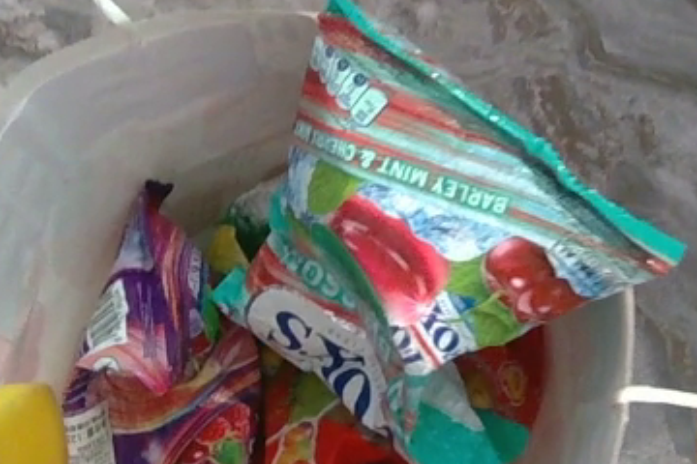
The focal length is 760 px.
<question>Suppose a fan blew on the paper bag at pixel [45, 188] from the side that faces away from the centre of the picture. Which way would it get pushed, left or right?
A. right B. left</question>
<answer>A.</answer>
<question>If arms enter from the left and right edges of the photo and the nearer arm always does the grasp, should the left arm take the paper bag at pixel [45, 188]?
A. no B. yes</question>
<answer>B.</answer>
